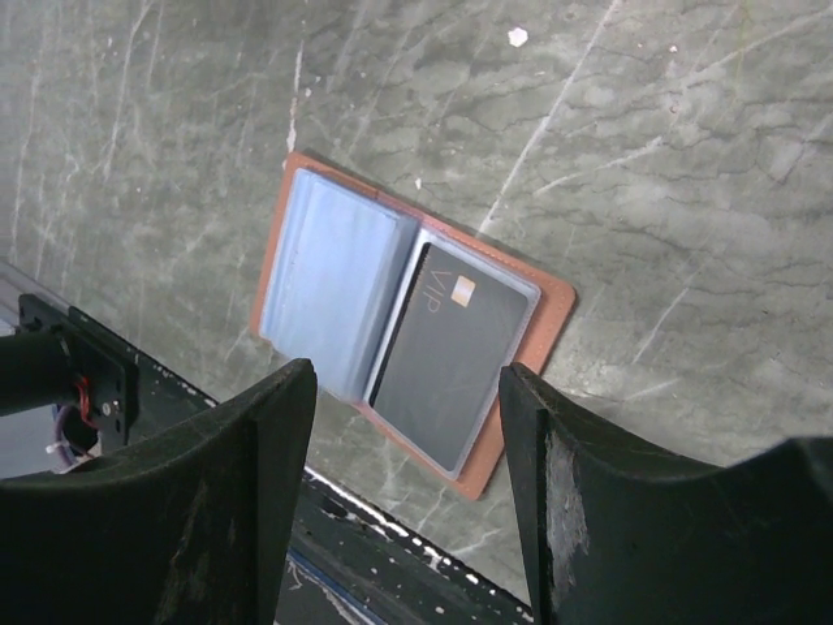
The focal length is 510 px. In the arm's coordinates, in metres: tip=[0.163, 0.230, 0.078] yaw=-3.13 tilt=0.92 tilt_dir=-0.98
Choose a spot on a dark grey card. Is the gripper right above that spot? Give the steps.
Dark grey card: pixel (464, 318)
Going straight down, the gripper lands at: (510, 333)
Error right in the image ≈ -0.020 m
Error up in the image ≈ 0.004 m
Image right, in the arm's axes = (cos(yaw), sin(yaw)) = (cos(-3.13), sin(-3.13)) = (-1.000, -0.012)
Image up, in the arm's axes = (-sin(yaw), cos(yaw)) = (0.012, -1.000)
Move = error right × image right + error up × image up = -0.020 × (-1.000, -0.012) + 0.004 × (0.012, -1.000) = (0.020, -0.004) m
Goal = tip + move = (0.163, 0.230) + (0.020, -0.004) = (0.183, 0.226) m
Distance to move = √(0.020² + (-0.004)²) = 0.02040 m
Lined up (within 0.02 m)? 0.02040 ≥ 0.02, so no
